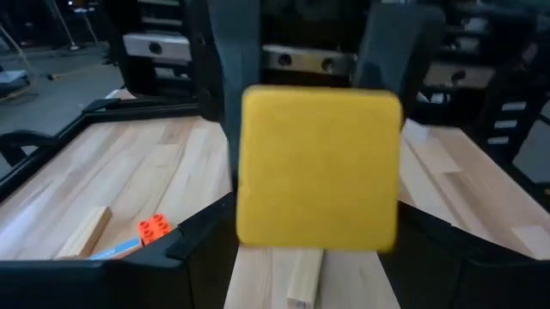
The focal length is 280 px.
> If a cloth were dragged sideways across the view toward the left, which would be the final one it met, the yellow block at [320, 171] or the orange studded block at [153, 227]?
the orange studded block
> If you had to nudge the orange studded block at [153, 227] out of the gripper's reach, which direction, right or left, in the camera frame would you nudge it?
left
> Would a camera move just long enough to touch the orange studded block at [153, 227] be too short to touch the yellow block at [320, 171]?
no
